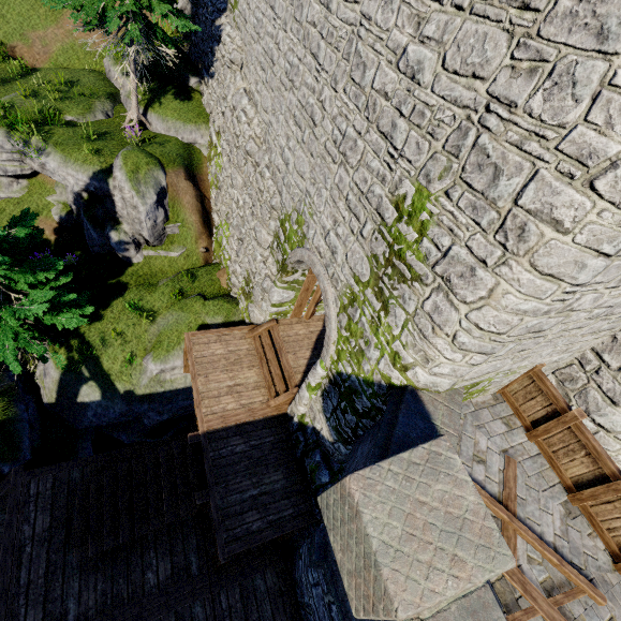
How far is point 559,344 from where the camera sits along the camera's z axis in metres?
6.05

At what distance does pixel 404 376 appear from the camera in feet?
19.2

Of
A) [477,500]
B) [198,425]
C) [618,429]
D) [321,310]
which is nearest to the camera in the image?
[477,500]

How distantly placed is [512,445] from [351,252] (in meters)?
5.06

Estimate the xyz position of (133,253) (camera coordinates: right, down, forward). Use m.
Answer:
(-6.56, -2.13, 12.75)

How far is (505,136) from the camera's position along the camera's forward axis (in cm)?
377

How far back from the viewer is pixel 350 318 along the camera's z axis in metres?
7.12

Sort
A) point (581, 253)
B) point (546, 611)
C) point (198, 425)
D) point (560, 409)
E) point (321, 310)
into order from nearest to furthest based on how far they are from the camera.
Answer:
point (581, 253) < point (546, 611) < point (560, 409) < point (198, 425) < point (321, 310)

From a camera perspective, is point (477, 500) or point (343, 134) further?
point (343, 134)

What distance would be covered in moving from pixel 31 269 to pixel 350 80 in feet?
31.0

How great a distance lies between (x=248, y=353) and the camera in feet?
36.3

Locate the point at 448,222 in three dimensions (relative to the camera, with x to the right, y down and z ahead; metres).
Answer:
(1.88, -1.20, 4.60)

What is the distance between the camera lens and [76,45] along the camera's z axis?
51.3 ft

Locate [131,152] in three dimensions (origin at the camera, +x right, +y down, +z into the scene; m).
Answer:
(-6.17, -5.46, 11.74)

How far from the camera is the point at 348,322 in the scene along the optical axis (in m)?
7.22

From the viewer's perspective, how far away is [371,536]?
3770mm

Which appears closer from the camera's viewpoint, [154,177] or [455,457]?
[455,457]

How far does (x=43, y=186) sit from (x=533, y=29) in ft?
50.9

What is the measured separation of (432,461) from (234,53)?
14.2 m

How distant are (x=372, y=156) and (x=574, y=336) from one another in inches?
185

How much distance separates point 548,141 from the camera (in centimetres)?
338

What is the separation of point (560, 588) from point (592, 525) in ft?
4.83

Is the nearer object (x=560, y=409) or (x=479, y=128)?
(x=479, y=128)
